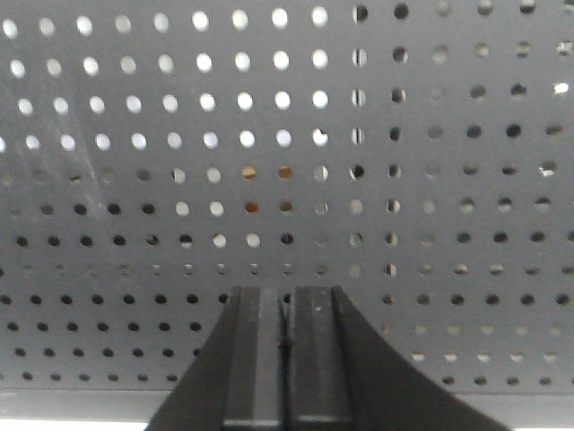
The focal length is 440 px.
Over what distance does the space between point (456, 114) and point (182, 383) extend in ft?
0.49

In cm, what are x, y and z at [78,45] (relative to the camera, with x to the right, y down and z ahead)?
(-8.5, -6.4, 18.4)

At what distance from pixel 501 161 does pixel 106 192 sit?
0.539 feet

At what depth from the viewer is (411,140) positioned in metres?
0.18

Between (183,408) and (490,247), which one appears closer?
(183,408)

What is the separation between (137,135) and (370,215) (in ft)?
0.35

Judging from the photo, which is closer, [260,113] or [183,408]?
[183,408]

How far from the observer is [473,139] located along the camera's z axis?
7.09 inches

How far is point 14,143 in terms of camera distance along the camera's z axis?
19.0 centimetres

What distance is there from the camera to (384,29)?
168 mm

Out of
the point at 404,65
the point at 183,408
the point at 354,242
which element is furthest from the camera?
the point at 354,242

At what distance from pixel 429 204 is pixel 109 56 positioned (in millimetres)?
147

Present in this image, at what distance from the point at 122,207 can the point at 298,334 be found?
0.14 m

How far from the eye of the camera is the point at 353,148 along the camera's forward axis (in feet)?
0.59

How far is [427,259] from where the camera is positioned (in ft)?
0.65

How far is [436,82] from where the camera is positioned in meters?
0.17

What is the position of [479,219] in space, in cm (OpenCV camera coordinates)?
(8.2, 0.8, 18.8)

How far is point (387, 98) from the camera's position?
0.573ft

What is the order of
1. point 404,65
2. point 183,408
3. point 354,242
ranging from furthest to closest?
point 354,242 > point 404,65 > point 183,408

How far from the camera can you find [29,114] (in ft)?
0.60

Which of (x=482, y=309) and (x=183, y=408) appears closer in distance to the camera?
(x=183, y=408)

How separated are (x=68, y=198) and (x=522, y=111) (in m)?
0.20

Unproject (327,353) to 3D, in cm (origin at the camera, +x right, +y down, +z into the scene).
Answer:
(0.8, 2.9, 8.6)
